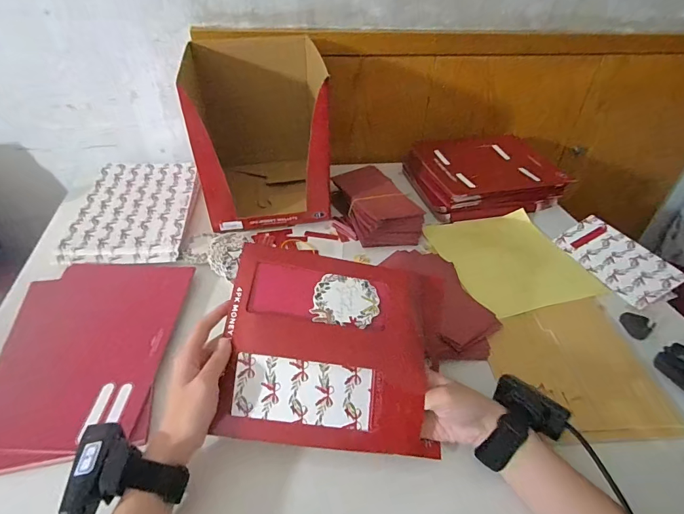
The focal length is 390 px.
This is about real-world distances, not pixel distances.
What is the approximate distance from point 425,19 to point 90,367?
0.81m

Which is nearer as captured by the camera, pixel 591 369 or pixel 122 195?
pixel 591 369

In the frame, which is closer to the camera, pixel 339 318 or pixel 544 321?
pixel 339 318

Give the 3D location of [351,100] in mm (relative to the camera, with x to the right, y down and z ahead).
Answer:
(20, -330, 831)

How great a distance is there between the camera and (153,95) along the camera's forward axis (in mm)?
753

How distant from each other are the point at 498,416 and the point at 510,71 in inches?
30.20

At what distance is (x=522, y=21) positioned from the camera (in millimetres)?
826

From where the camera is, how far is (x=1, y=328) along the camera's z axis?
503mm

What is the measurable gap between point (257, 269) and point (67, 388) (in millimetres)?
243

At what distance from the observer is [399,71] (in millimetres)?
804

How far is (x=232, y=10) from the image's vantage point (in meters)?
0.70

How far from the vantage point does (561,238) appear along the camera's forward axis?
68.8cm

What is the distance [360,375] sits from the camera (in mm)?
387

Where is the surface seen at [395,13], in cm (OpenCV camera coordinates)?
(10.3, -46.8, 75.5)

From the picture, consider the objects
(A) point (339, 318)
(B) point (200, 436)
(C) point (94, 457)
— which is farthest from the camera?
(A) point (339, 318)

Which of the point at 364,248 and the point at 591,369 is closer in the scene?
the point at 591,369

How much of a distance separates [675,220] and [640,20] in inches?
25.21

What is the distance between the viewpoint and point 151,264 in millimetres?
584

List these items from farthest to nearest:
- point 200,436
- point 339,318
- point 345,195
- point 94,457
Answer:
point 345,195 → point 339,318 → point 200,436 → point 94,457

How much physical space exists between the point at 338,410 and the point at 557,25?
3.052 ft

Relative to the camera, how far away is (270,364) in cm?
38.7

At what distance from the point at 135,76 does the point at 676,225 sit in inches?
59.47

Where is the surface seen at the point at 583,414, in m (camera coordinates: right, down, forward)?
(0.275, 0.179, 0.447)
